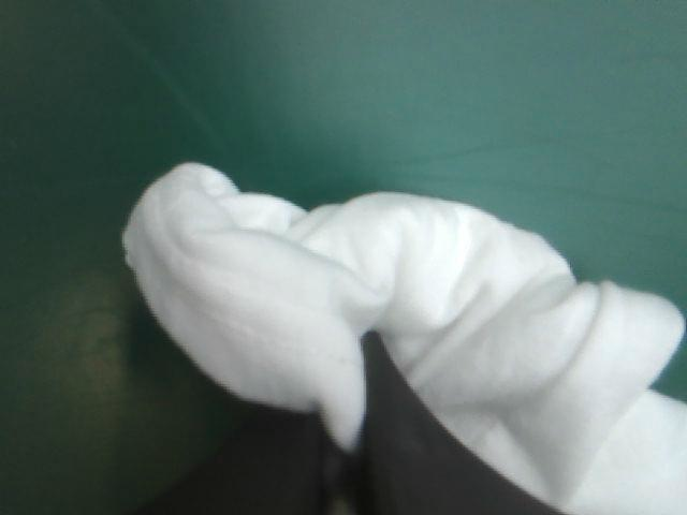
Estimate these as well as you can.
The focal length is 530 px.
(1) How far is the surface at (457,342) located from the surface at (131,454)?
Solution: Somewhere around 3.2 inches.
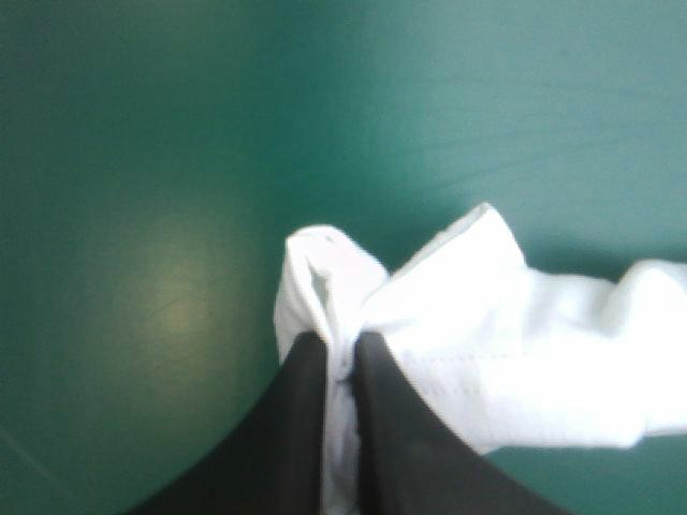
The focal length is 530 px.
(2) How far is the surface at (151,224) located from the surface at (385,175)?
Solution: Somewhere around 3.5 inches.
